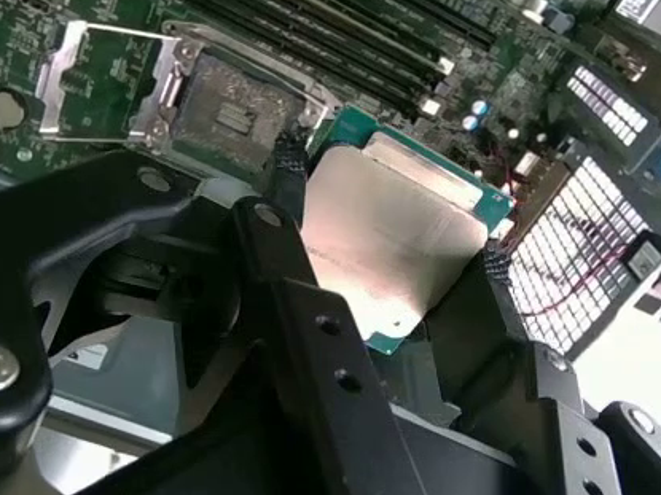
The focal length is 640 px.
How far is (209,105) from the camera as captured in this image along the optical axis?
34.0 centimetres

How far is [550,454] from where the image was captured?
88mm

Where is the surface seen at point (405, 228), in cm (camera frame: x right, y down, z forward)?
(1.7, -0.4, 14.1)

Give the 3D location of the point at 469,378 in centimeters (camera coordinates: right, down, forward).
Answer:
(2.9, 2.7, 13.1)

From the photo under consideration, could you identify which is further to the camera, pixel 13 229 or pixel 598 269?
pixel 598 269

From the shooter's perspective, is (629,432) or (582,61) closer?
(629,432)

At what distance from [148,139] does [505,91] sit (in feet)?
0.63

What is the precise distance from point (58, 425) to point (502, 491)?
223 mm

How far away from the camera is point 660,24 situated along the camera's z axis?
1.059ft

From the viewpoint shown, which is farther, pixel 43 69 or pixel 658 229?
pixel 43 69

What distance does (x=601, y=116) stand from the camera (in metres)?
0.28

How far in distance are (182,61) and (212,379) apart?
0.26 metres

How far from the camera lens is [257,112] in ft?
1.12

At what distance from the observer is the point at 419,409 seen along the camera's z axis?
1.050 ft

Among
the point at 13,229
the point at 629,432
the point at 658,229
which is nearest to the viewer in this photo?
the point at 13,229

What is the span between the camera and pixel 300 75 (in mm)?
333

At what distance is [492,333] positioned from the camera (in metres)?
0.13

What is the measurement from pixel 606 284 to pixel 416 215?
143 mm

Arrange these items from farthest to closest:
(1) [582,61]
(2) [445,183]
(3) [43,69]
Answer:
(1) [582,61]
(3) [43,69]
(2) [445,183]

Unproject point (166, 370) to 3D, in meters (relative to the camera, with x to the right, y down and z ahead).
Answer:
(-0.078, 0.058, 0.299)

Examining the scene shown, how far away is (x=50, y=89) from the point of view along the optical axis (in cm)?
28.5

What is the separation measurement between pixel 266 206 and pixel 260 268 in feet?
0.07

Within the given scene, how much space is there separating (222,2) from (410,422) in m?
0.28
